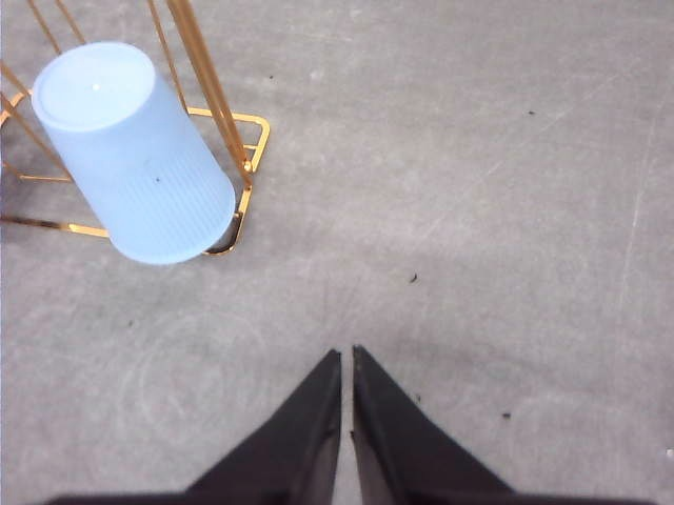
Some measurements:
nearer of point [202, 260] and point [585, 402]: Point [585, 402]
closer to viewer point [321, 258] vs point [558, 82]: Point [321, 258]
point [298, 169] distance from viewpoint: 0.380 m
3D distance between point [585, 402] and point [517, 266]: 0.096 m
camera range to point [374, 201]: 0.365 m
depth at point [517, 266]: 0.336 m
